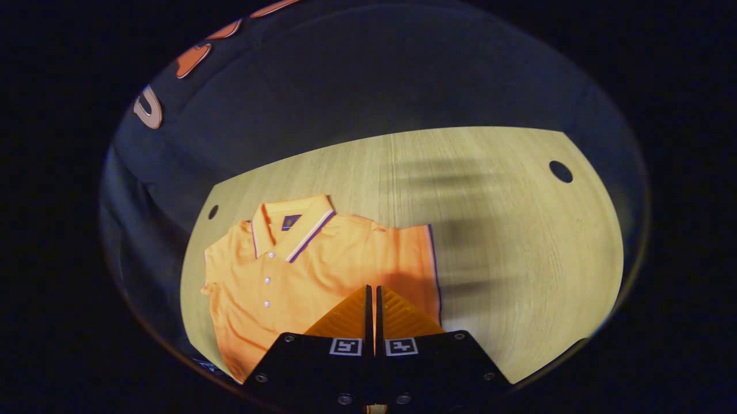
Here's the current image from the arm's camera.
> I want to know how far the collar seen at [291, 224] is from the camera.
Roughly 11.2 in.
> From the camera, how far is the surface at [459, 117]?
Roughly 10.8 in.
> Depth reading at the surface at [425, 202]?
Roughly 9.4 in.
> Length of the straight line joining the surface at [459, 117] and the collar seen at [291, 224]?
Roughly 14.7 in.
